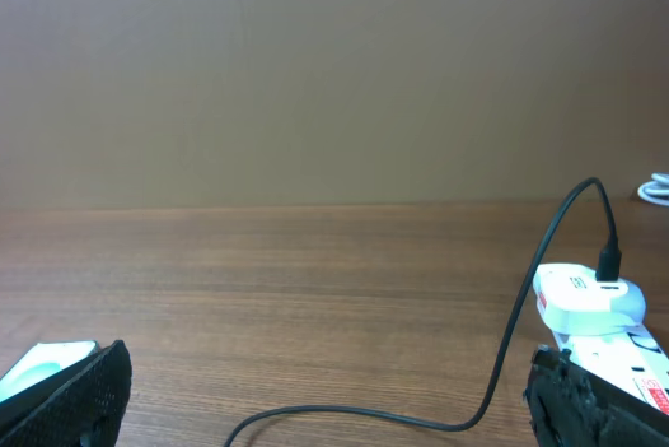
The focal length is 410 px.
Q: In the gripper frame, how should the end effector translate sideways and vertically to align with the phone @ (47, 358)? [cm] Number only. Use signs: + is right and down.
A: (-25.7, 19.9)
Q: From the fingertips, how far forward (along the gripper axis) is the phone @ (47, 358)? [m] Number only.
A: 0.209
